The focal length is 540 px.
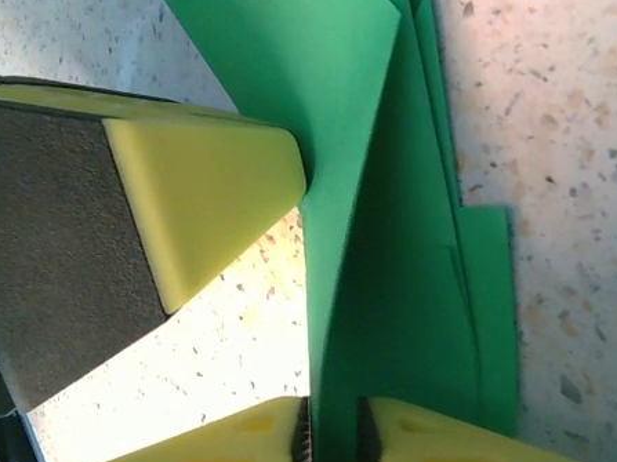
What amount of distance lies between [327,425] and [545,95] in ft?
0.21

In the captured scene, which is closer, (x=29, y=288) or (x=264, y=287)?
(x=29, y=288)

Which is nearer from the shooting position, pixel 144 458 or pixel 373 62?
pixel 144 458

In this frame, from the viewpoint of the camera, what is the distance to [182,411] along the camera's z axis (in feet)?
0.60

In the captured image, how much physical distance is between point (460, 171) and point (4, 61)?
0.30 meters

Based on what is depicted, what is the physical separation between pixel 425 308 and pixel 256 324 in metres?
0.06

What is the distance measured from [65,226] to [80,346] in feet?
0.07

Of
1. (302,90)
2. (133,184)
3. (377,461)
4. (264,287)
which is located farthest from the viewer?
(264,287)

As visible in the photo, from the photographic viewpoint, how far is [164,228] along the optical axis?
92mm

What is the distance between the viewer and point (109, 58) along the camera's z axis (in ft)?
0.63

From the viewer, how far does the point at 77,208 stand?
0.09 m

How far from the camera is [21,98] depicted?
9.1 centimetres

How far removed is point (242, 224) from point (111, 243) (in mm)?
24

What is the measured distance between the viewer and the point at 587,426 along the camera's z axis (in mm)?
79

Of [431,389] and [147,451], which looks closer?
[147,451]

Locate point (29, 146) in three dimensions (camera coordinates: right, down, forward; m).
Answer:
(-0.044, -0.013, 0.085)

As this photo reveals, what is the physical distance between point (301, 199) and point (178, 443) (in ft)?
0.18

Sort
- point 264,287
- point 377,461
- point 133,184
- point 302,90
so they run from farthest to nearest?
point 264,287 > point 302,90 > point 133,184 > point 377,461

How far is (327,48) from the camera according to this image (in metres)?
0.10

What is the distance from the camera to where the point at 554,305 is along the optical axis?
0.263 ft

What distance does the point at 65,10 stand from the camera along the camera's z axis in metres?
0.22

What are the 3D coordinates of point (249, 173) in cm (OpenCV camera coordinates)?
(-1.1, -1.1, 10.2)

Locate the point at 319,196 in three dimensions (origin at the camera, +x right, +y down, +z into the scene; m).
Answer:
(0.002, -0.007, 0.109)
